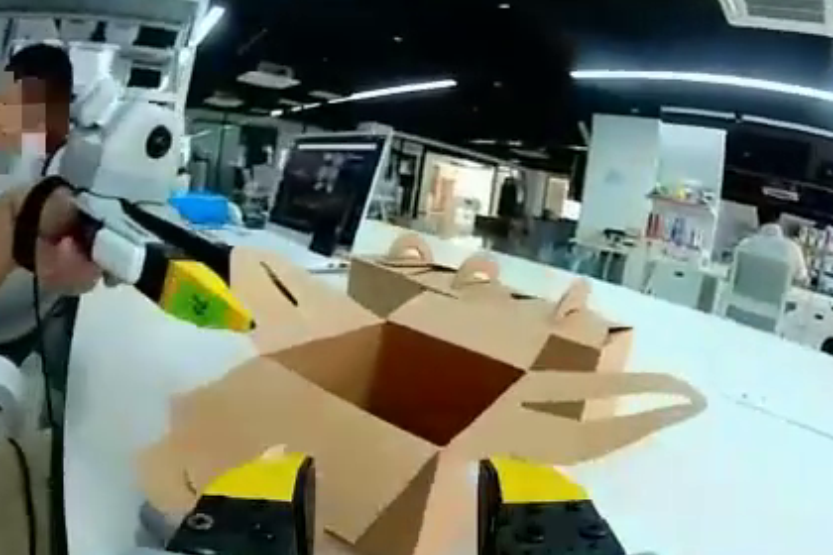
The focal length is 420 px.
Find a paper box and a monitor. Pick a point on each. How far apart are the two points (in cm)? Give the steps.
Paper box: pixel (397, 399), depth ≈ 26.0 cm
Monitor: pixel (332, 167), depth ≈ 83.3 cm
Gap across the image ≈ 31.5 cm
Depth gap = 83.3 - 26.0 = 57.3 cm
Straight-line distance = √(gap across the image² + depth gap²) = √(31.5² + 57.3²) = 65.4 cm
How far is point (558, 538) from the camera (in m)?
0.064
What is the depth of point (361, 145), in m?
0.781
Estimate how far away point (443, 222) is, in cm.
520.6
